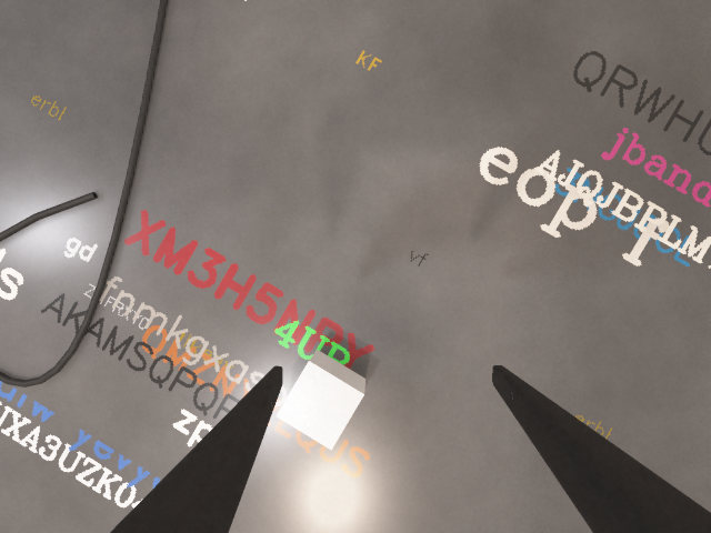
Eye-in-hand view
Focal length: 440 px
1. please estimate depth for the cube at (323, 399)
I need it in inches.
Its depth is about 8.2 in.
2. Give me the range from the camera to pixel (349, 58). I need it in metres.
Roughly 0.239 m.
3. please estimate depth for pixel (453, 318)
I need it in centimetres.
23.5 cm, roughly.
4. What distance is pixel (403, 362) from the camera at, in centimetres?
Close to 23.6 cm.
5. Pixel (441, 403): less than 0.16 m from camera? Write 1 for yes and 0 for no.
0
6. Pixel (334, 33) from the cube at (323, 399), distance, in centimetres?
Just about 19.0 cm.
